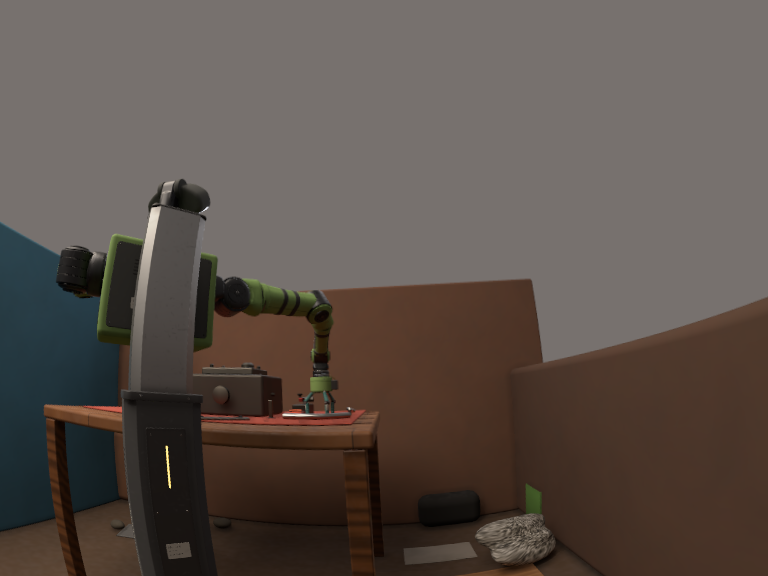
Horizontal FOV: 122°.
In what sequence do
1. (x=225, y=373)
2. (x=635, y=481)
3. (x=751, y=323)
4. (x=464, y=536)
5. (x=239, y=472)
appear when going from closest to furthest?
(x=751, y=323), (x=635, y=481), (x=225, y=373), (x=464, y=536), (x=239, y=472)

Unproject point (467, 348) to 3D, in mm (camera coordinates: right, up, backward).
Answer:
(526, -381, -2214)

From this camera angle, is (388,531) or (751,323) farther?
(388,531)

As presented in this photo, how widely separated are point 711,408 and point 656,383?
234mm

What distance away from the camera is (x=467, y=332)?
7.358ft

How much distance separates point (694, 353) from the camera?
0.672 meters

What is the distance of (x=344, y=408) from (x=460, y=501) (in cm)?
91.0

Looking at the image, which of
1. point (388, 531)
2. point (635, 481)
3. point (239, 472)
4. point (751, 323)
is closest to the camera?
point (751, 323)

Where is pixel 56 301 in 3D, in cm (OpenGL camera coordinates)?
(-202.1, -8.3, -158.0)

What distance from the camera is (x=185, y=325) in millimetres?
617

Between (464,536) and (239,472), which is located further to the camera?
(239,472)

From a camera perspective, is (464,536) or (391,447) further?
(391,447)

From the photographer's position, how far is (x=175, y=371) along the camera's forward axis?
22.87 inches

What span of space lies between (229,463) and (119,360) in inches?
46.29

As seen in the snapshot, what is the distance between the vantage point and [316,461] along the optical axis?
202.3 cm

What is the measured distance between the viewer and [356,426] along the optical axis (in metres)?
0.999

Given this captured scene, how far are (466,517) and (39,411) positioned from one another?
8.548ft

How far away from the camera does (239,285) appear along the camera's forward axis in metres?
0.896

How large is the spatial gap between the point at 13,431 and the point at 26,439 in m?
0.107

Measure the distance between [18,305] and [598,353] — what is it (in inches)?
111.29

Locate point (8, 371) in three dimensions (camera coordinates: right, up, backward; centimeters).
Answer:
(-199.9, -44.4, -113.4)

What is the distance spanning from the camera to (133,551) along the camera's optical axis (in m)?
1.162

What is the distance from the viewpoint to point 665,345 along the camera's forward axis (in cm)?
79.2
